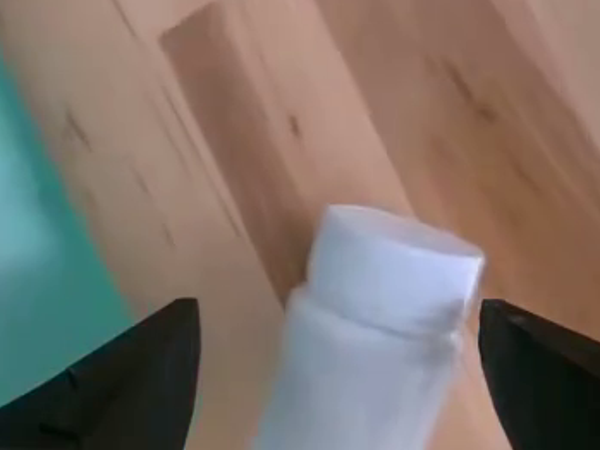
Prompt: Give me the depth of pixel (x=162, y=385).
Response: 8.3 cm

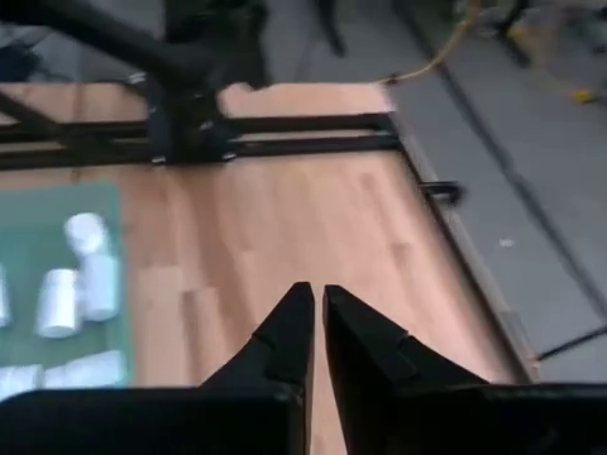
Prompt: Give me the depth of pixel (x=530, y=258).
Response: 184.7 cm

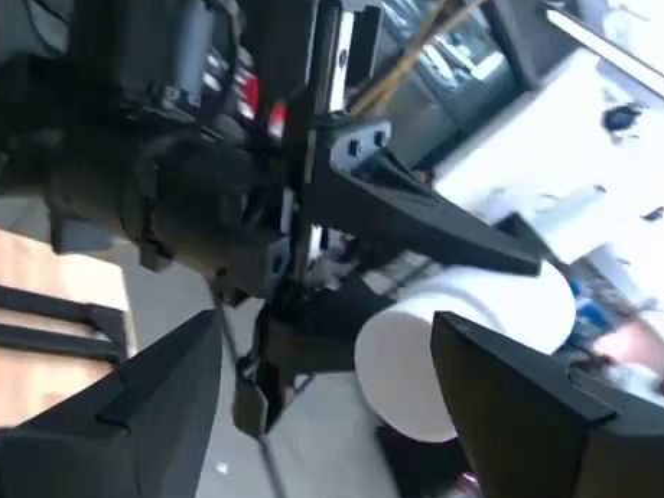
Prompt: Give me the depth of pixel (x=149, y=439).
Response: 6.2 cm

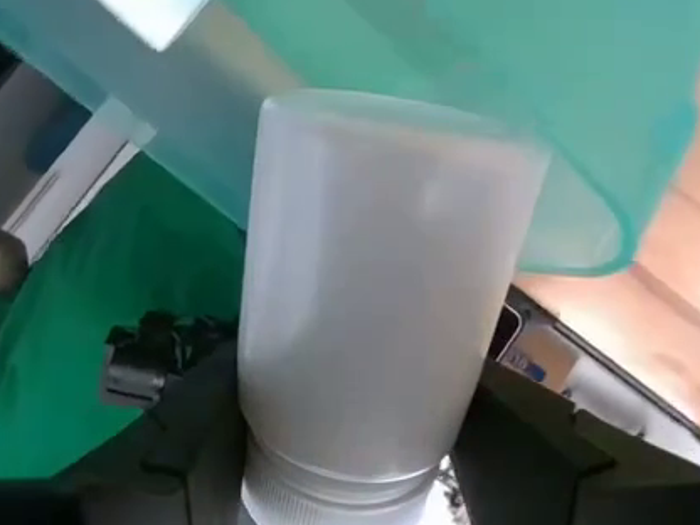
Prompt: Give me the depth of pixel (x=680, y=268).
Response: 19.3 cm

